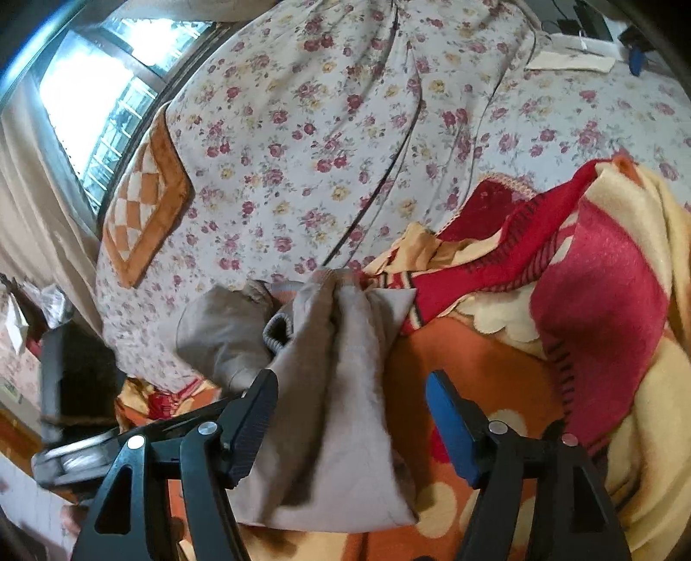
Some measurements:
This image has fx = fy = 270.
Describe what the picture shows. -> A crumpled grey-beige garment lies on colourful bedding in front of a gripper's black fingers, with flower-print fabric behind it and a bright window at the upper left.
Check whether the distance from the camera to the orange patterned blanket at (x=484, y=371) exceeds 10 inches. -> No
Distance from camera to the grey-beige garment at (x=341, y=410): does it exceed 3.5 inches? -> Yes
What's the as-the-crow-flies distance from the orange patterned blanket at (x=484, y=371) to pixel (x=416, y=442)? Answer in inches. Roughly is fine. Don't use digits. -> Three inches
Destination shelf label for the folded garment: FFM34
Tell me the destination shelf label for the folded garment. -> The destination shelf label is FFM34.
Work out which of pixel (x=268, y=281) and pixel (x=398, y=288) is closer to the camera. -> Pixel (x=398, y=288)
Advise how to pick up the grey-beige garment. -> Pinch a raised fold and lift gently.
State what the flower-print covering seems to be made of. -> Woven fabric, perhaps cotton.
